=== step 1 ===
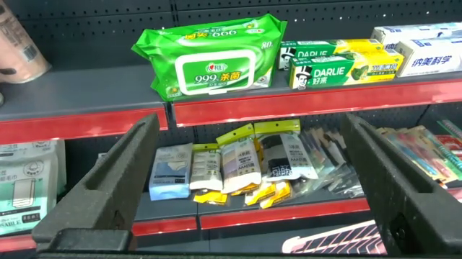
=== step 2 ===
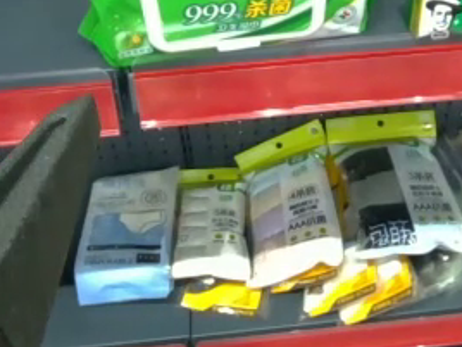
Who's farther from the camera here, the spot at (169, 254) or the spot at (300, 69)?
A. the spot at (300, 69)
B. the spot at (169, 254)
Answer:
B
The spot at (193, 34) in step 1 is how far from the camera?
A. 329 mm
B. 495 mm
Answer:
A
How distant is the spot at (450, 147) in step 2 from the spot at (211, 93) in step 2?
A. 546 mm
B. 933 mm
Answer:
A
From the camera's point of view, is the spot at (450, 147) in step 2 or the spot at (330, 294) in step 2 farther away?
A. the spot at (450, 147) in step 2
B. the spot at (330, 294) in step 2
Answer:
A
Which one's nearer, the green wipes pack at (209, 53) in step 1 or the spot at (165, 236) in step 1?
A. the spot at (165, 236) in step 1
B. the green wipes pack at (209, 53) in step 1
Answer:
B
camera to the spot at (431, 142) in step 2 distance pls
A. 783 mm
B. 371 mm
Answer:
A
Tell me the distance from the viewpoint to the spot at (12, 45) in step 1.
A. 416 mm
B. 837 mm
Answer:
A
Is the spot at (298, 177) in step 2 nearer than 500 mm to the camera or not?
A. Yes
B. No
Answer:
B
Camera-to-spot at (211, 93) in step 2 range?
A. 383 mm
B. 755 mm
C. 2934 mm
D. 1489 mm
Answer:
A
